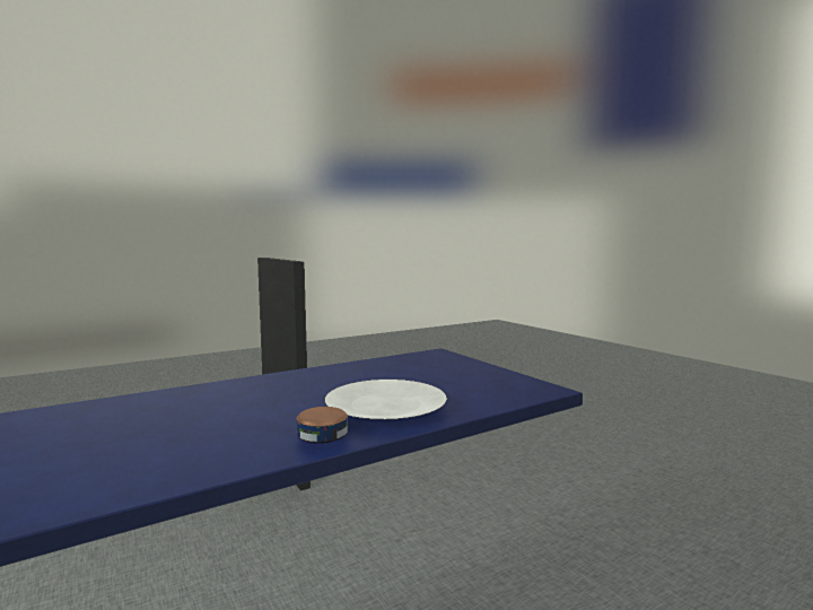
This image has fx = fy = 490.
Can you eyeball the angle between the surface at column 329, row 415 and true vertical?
approx. 90 deg
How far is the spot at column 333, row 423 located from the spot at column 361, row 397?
approx. 8.7 in
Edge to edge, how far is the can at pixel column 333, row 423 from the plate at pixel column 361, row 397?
approx. 0.5 in
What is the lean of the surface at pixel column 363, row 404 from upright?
approx. 90 deg
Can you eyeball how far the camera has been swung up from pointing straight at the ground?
approx. 82 deg
